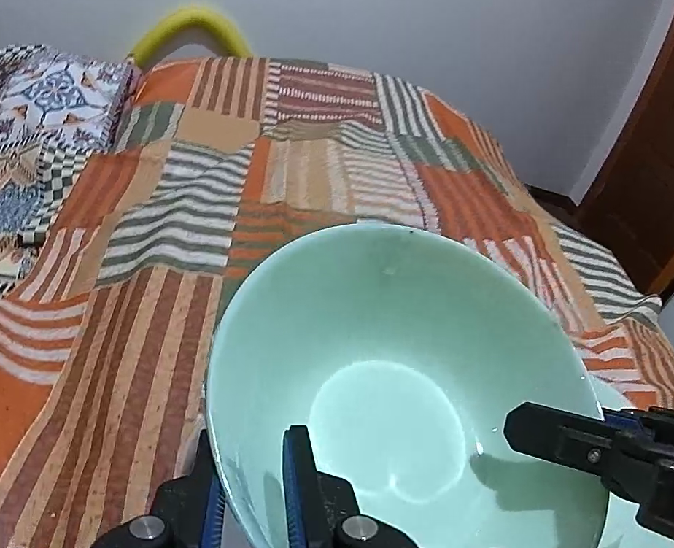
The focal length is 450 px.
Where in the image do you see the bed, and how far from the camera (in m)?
(187, 265), 0.342 m

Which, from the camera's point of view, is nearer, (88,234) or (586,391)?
(586,391)

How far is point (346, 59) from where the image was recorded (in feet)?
5.06

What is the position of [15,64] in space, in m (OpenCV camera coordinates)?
(-0.530, -0.391, 0.571)

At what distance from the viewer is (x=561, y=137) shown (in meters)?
2.10

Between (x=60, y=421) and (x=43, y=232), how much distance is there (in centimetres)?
27.3

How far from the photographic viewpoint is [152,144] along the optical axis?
21.24 inches

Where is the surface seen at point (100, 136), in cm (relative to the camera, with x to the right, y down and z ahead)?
(-33.8, -21.4, 57.6)

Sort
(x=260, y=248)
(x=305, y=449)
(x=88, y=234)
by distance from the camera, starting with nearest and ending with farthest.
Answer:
(x=305, y=449)
(x=260, y=248)
(x=88, y=234)

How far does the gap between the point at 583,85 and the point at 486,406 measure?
2.34 metres

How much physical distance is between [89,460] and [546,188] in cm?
259.9

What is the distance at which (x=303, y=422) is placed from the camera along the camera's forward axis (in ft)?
0.47

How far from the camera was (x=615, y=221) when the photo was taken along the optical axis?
208.8 centimetres

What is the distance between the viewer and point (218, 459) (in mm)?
91

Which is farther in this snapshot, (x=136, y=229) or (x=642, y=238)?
(x=642, y=238)

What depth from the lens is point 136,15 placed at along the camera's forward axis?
1180 mm

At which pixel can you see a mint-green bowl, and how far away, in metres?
[406,396], 0.168 metres

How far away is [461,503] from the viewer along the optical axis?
0.487 ft

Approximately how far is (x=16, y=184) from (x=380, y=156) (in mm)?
494
